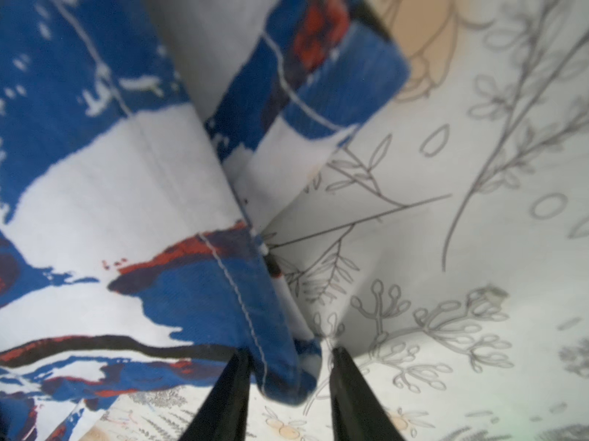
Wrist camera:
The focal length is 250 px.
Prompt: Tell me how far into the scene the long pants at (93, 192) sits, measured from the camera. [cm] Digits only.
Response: 6.3

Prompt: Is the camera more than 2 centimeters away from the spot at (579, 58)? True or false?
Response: true

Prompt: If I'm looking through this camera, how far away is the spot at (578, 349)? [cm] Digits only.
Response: 7.5

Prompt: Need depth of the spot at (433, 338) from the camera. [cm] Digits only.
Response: 8.4

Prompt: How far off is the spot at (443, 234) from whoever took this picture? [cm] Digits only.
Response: 6.7

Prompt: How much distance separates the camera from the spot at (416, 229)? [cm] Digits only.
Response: 6.8

